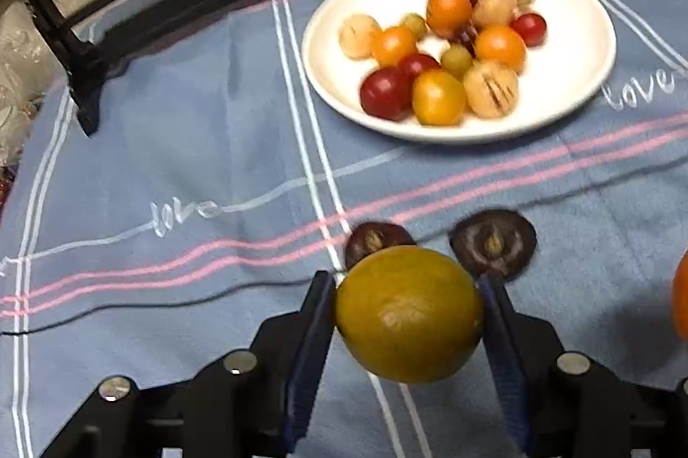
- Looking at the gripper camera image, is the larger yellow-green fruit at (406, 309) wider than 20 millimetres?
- Yes.
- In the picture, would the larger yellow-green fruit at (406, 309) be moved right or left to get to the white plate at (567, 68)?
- Right.
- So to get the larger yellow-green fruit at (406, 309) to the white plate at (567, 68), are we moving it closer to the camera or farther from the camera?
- Farther.
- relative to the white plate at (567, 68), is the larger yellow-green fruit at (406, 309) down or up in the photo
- Down.
